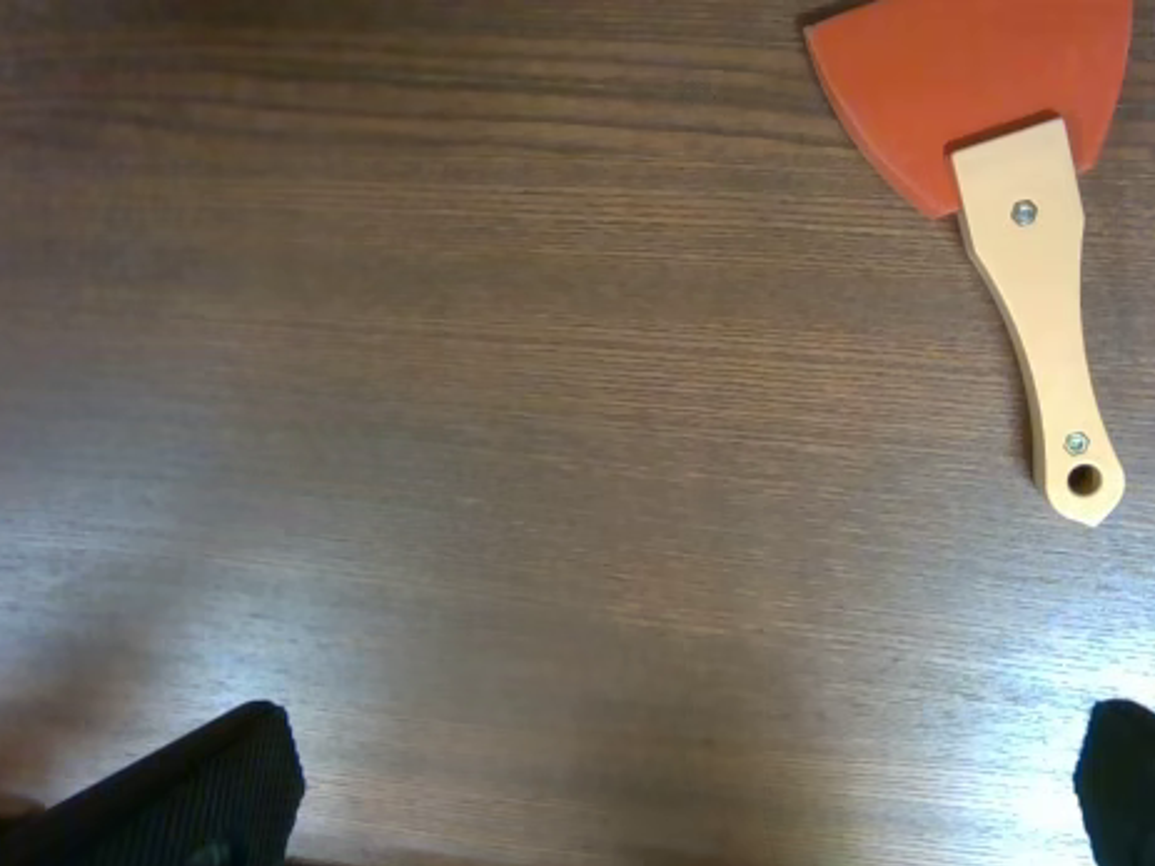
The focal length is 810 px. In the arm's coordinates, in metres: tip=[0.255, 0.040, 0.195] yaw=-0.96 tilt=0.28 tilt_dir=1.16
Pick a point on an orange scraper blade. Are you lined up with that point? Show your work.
Orange scraper blade: pixel (946, 73)
Going straight down, the gripper lands at: (762, 436)
Offset right in the image ≈ 0.056 m
Offset up in the image ≈ 0.120 m
Image right, in the arm's axes = (cos(yaw), sin(yaw)) = (cos(-0.96), sin(-0.96)) = (0.574, -0.819)
Image up, in the arm's axes = (-sin(yaw), cos(yaw)) = (0.819, 0.574)
Move = offset right · image right + offset up · image up = 0.056 · (0.574, -0.819) + 0.120 · (0.819, 0.574) = (0.130, 0.023) m
Target = tip + move = (0.255, 0.040) + (0.130, 0.023) = (0.385, 0.063) m
Length of the move = √(0.130² + 0.023²) = 0.132 m
Lined up (within 0.02 m)? 0.132 ≥ 0.02, so no
